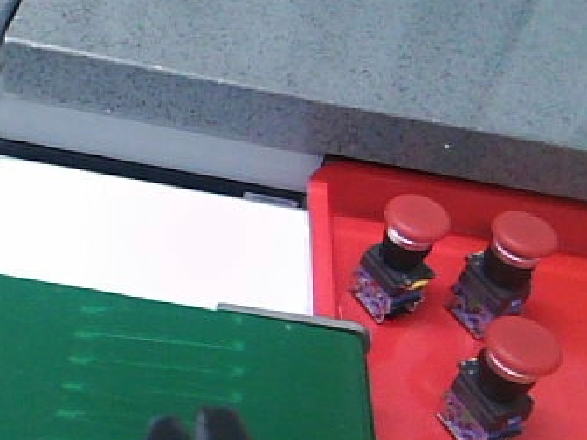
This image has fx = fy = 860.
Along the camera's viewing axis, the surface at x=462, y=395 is 0.473 m out.
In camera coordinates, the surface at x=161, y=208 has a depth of 0.576 m.
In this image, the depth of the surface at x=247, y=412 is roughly 0.382 m.
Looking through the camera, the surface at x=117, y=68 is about 0.523 m away.
